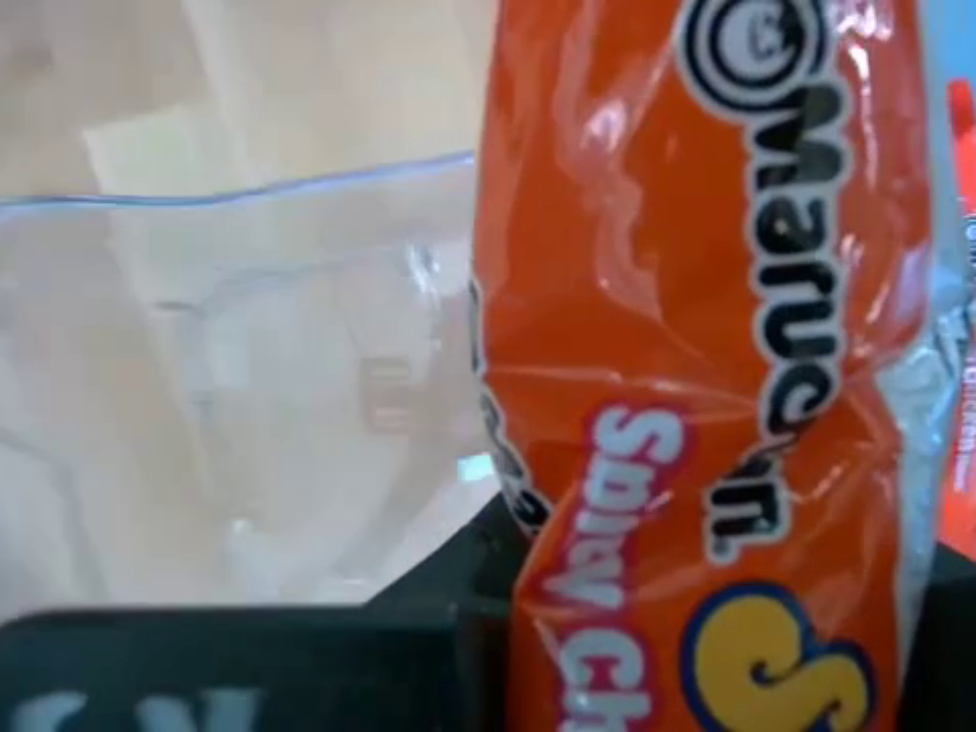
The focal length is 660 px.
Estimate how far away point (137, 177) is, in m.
0.234
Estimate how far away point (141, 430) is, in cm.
23.7
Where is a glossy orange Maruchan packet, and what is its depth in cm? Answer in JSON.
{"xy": [714, 369], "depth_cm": 5.8}
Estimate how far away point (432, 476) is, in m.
0.253
